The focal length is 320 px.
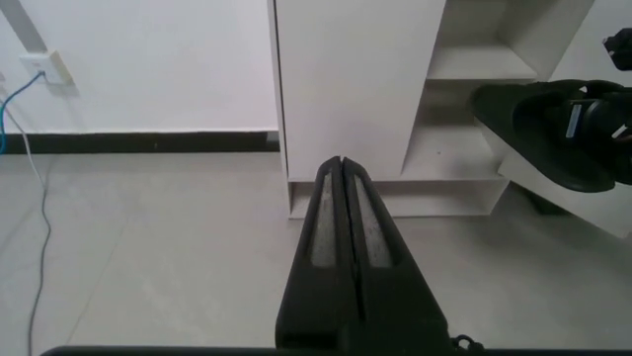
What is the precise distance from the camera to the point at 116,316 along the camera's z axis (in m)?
0.56

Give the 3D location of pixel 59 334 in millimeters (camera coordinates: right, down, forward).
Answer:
(-431, 257, 538)

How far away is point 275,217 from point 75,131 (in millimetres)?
525

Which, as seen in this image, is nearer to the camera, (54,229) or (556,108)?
(556,108)

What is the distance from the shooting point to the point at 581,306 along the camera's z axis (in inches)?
22.84

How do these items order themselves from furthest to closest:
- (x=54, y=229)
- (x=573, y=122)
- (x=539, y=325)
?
(x=54, y=229) > (x=539, y=325) > (x=573, y=122)

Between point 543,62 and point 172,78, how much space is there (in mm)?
676

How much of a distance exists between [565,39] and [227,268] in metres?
0.64

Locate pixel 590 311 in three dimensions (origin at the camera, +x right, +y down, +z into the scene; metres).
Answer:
(0.485, 0.231, 0.574)

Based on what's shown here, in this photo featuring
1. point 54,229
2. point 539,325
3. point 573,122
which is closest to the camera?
point 573,122

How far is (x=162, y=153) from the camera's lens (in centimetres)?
79.1

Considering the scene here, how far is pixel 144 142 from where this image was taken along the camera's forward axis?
0.78 metres

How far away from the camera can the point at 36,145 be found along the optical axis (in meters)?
0.78

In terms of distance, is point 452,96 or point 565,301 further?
point 452,96

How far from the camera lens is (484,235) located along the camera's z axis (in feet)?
2.23

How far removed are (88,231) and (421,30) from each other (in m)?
0.71

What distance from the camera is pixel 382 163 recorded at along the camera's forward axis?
1.891 ft

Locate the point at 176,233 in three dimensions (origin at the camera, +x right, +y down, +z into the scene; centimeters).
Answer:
(-28.6, 10.7, 65.9)

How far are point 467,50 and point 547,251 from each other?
1.423 ft

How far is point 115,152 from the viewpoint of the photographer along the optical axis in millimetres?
793

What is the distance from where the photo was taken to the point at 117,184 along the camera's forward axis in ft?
2.42

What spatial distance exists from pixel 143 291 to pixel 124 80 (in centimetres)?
43.3

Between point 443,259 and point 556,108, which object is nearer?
point 556,108
